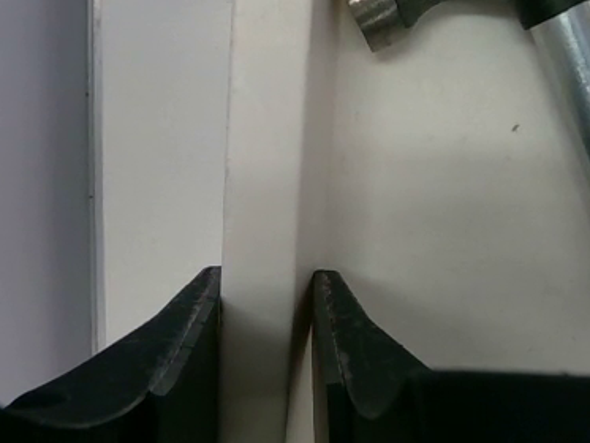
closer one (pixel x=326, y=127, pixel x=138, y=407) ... pixel x=138, y=407
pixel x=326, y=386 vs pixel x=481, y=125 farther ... pixel x=481, y=125
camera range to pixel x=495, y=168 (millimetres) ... 138
